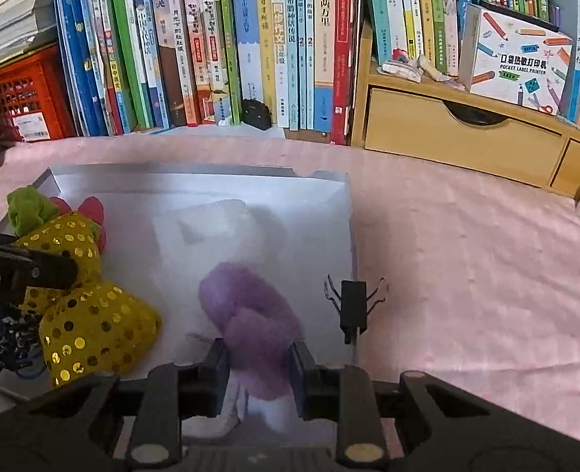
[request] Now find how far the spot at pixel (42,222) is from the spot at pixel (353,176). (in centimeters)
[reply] 27.4
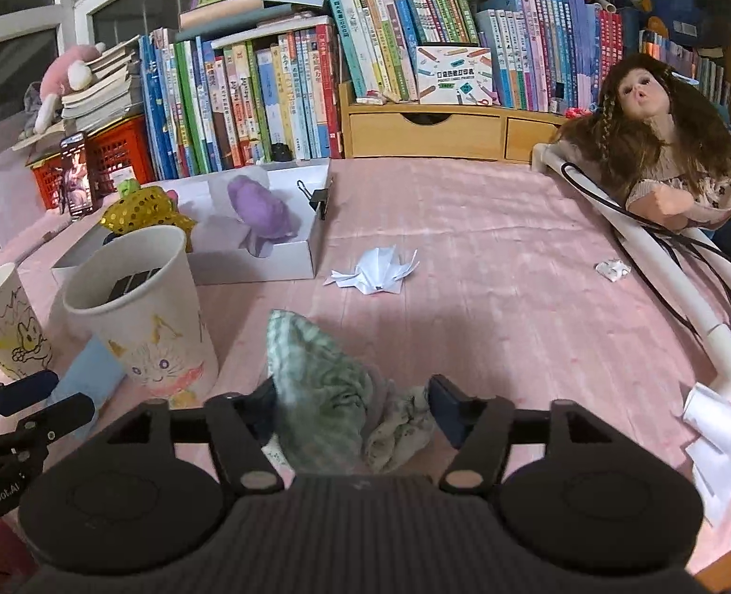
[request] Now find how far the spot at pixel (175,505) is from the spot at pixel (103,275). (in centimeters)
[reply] 17.2
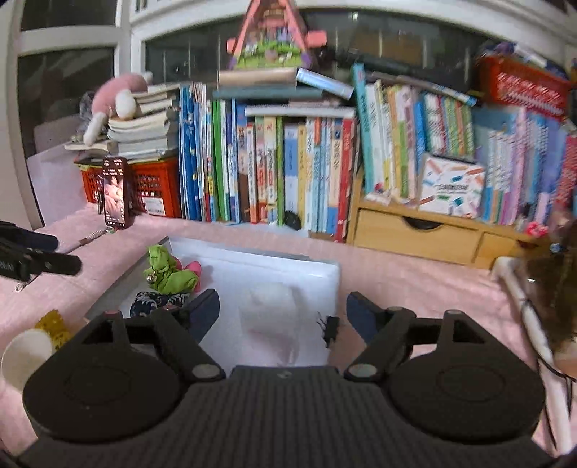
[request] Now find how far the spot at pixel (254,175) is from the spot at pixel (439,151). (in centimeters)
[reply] 35.6
